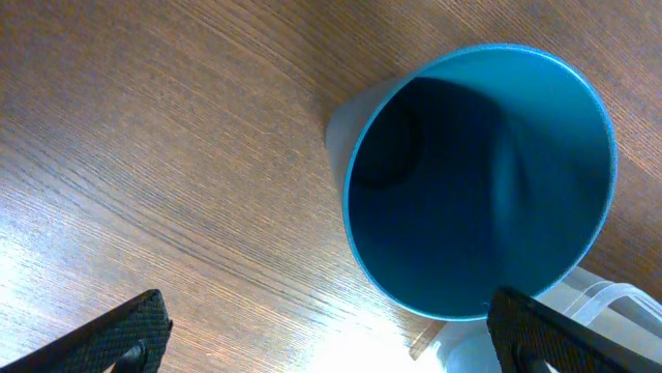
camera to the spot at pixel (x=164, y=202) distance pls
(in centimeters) The depth is 26.4 cm.
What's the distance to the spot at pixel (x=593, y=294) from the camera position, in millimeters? It's 212 mm away.
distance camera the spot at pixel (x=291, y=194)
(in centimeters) That's 27.4 cm.
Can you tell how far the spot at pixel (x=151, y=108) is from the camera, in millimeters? Somewhere near 246 mm.
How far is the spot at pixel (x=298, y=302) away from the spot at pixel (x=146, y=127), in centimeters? They're about 18.9 cm apart.
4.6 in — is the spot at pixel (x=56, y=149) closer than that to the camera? nope
